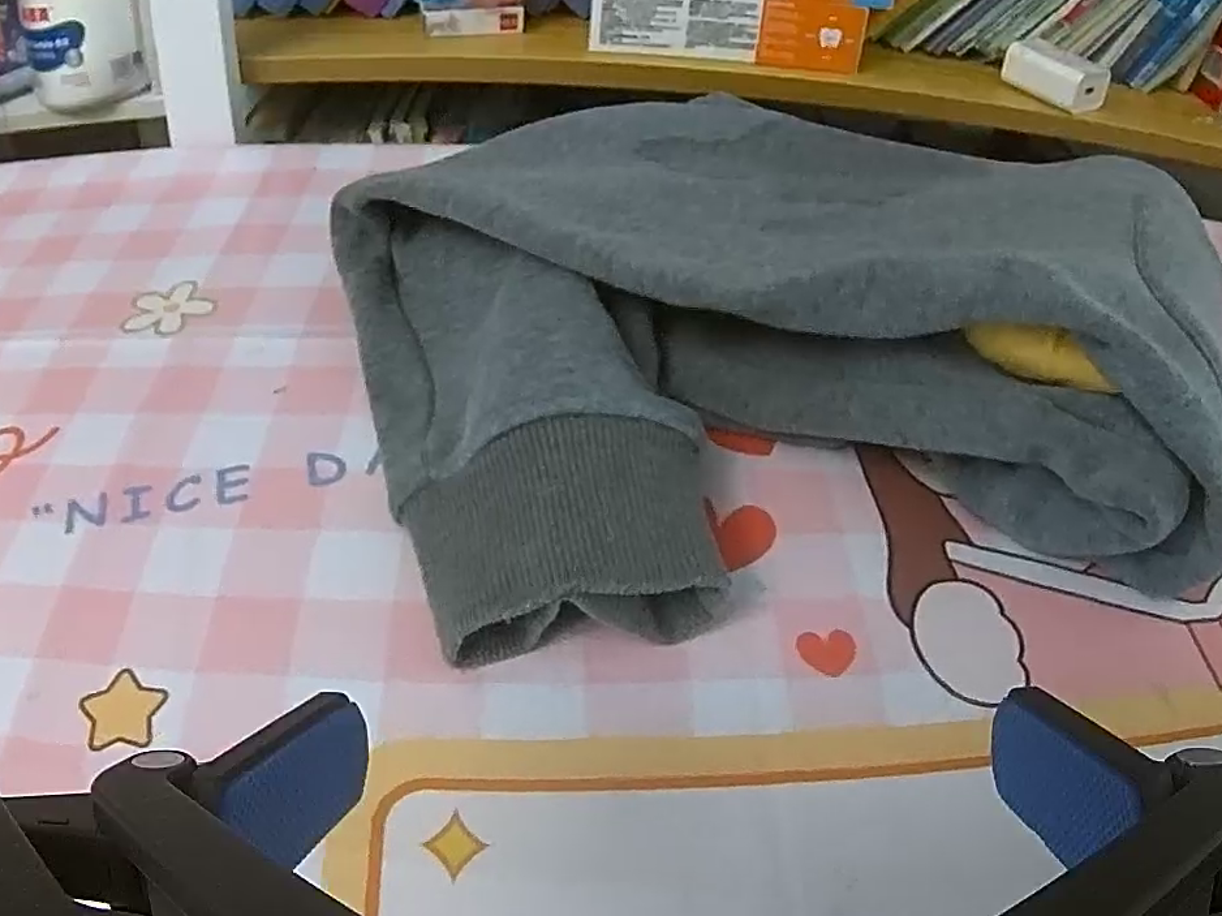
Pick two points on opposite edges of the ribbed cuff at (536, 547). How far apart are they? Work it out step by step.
Actual size ≈ 7.6 cm
Edge pixels: (423, 576), (703, 506)
Apparent size = √((703 − 423)² + (576 − 506)²) = 289 px
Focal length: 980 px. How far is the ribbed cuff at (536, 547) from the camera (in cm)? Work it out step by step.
Depth = focal length × actual size / apparent size = 980 × 7.6 / 289 = 25.8 cm
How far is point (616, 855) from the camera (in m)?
0.21
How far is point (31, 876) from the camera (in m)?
0.06
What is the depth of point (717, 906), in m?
0.20
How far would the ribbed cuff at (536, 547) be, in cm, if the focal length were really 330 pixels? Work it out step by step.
Depth = focal length × actual size / apparent size = 330 × 7.6 / 289 = 8.7 cm
